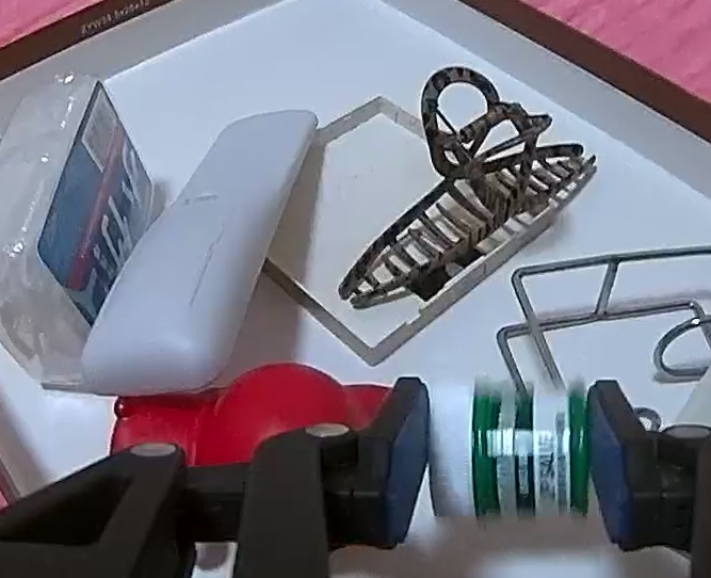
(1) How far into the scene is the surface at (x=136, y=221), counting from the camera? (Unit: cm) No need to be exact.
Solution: 25 centimetres
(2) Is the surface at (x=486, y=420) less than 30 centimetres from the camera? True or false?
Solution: true
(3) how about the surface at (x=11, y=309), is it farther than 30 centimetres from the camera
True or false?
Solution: false
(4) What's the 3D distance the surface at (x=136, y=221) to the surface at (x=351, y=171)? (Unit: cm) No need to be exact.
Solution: 8 centimetres
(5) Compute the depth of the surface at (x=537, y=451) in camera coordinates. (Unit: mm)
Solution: 132 millimetres
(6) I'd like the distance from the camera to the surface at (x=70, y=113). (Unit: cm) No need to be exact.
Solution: 23 centimetres
